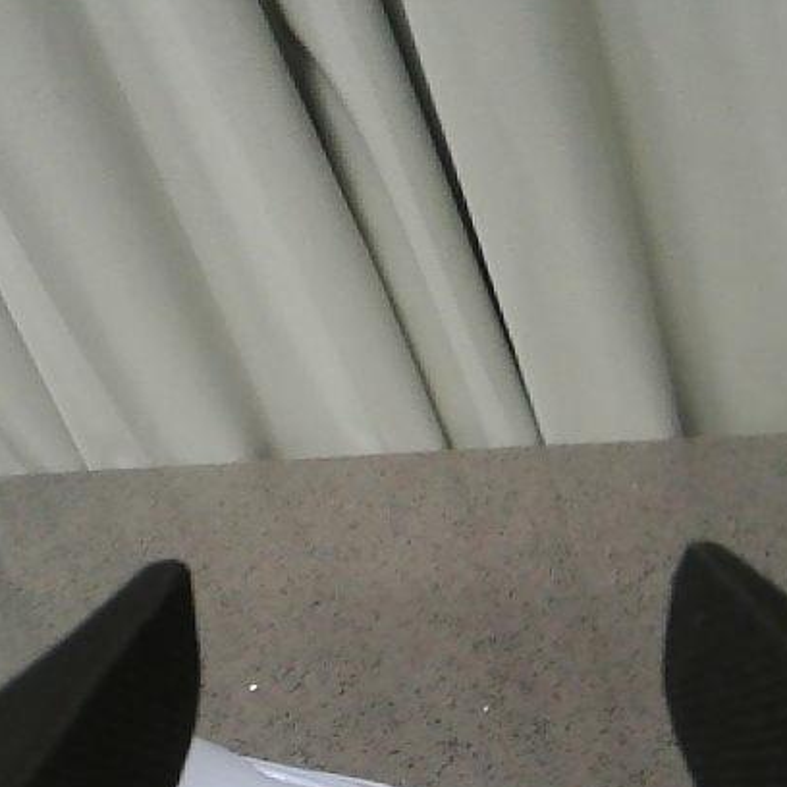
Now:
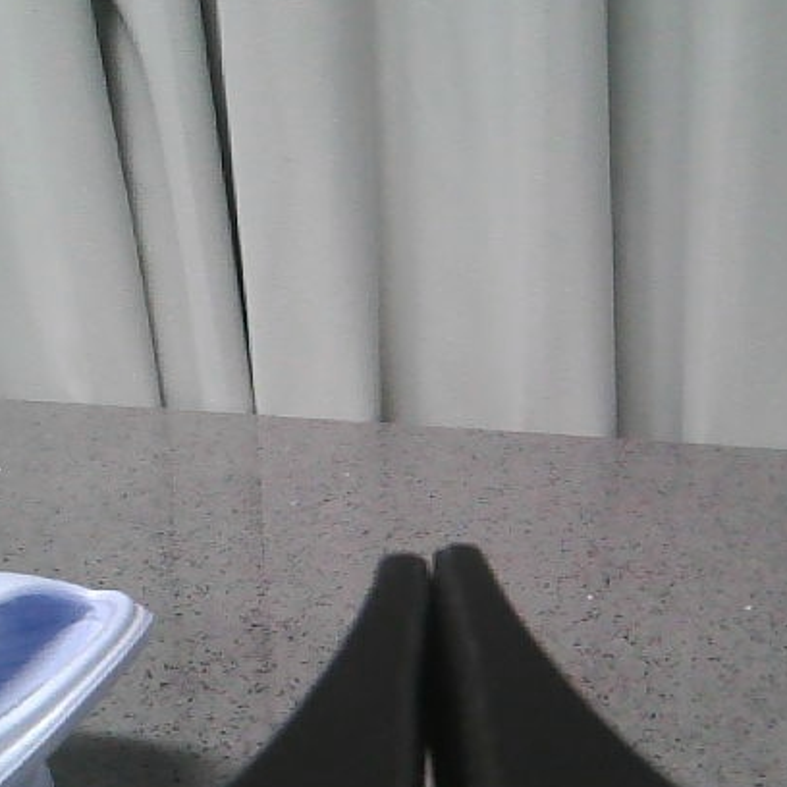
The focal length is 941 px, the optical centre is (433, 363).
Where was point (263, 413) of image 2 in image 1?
[552, 443]
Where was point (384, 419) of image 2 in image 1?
[688, 433]
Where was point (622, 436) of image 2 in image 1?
out of view
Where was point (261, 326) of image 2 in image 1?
[530, 357]
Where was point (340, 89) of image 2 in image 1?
[567, 89]
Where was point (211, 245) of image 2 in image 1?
[460, 284]
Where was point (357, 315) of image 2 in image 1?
[634, 328]
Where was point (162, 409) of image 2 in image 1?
[449, 452]
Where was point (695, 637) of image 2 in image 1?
out of view
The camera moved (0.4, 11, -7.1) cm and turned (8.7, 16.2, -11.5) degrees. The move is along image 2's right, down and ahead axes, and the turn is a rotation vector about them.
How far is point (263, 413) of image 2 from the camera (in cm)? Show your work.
Same point in image 1: (552, 443)
Lens distortion: small
Corrected for the turn = (552, 443) rotated by (-8.7, -16.2, 11.5) degrees = (251, 587)
Shift in y = 587 - 413 = 174 px
Pixels from centre = 587 - 363 = 224 px
Depth = (focal length · move down - pixels from centre · move ahead) / shift = (941 · 11 - 224 · (-7.1)) / 174 = (10351 - (-1590.4)) / 174 = 11941.4 / 174 = 68.6 cm
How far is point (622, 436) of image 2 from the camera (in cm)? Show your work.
Same point in image 1: out of view, so can't triangulate
Depth by eye ≈ 65.6 cm
